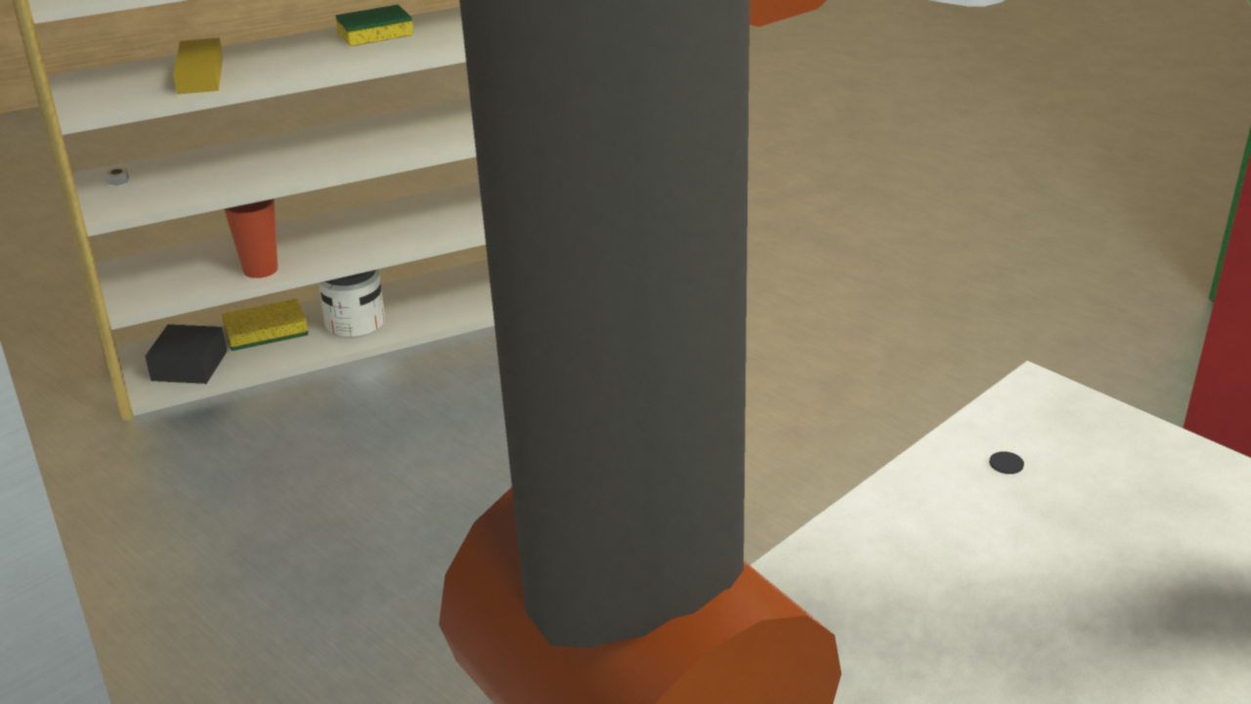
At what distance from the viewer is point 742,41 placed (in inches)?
11.82

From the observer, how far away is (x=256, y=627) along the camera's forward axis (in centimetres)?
160.7

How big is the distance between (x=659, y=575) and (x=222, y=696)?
4.201ft

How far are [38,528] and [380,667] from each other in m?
0.398

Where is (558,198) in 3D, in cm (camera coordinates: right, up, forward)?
(-1.4, 3.2, 29.8)

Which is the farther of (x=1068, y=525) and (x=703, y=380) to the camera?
(x=1068, y=525)

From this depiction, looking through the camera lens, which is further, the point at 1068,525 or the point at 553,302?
the point at 1068,525

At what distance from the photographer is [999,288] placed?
2.204m

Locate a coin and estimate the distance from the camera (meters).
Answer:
[1006,462], 0.764 meters

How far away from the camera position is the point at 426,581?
1.666m

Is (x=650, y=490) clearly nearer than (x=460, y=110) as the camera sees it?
Yes

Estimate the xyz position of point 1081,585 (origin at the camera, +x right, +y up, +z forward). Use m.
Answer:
(0.220, -0.113, 0.686)

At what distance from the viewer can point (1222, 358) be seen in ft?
3.629

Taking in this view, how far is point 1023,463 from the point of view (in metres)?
0.763

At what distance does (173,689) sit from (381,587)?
0.256 metres

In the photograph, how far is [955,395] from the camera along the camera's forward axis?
1.966 metres

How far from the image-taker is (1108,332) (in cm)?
209.4

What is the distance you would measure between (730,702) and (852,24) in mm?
2959
